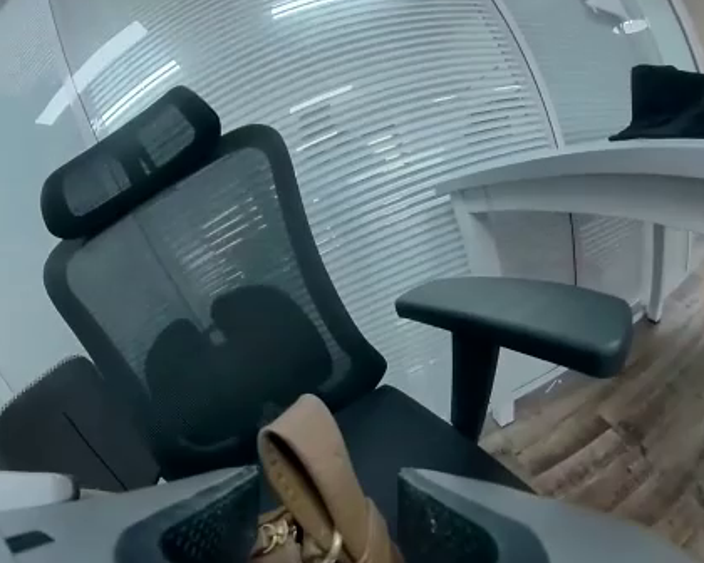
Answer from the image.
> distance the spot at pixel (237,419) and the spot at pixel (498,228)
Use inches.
~25.8 in
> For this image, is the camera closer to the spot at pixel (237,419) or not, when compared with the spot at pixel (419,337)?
yes
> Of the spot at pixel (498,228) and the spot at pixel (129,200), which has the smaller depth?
the spot at pixel (129,200)
